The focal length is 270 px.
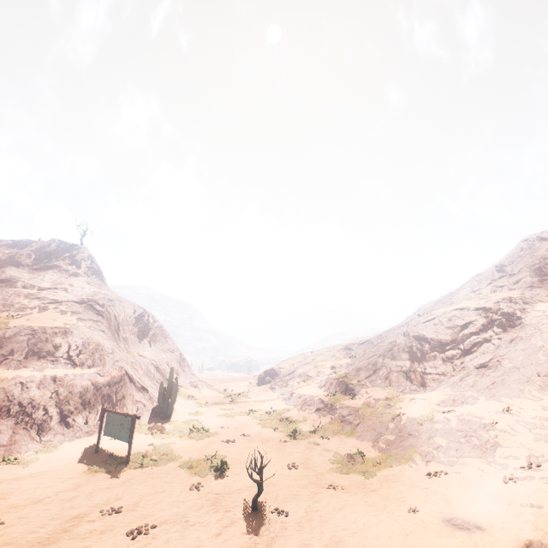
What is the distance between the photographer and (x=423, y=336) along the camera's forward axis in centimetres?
2641

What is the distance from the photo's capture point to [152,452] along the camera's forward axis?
1510 centimetres

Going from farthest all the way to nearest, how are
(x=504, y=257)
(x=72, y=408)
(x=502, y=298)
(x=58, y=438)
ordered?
(x=504, y=257) → (x=502, y=298) → (x=72, y=408) → (x=58, y=438)

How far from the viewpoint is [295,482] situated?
1189cm

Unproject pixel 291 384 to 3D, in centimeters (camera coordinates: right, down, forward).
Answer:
(235, 1483, 3666)

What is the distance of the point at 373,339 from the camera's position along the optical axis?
46281 millimetres

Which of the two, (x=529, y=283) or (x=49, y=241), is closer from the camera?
(x=529, y=283)

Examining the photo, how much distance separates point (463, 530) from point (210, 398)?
30.7 meters

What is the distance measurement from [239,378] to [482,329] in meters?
51.3

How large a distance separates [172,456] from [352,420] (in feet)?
40.0

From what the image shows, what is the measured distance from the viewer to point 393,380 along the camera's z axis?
81.3ft

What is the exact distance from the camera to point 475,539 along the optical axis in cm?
727

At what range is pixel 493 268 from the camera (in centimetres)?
3547

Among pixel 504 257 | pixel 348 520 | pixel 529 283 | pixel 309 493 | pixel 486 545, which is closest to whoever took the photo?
pixel 486 545

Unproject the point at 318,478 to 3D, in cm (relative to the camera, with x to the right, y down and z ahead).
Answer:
(199, 921, 1236)

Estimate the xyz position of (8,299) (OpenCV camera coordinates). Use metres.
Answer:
(-25.06, 2.38, 25.83)

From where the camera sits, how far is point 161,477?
12.1m

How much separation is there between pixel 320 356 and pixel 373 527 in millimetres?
40890

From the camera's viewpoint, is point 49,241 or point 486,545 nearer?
point 486,545

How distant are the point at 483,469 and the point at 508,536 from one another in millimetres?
4264

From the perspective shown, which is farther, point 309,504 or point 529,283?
point 529,283

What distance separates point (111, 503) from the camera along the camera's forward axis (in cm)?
992

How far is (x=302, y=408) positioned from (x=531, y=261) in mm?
30315
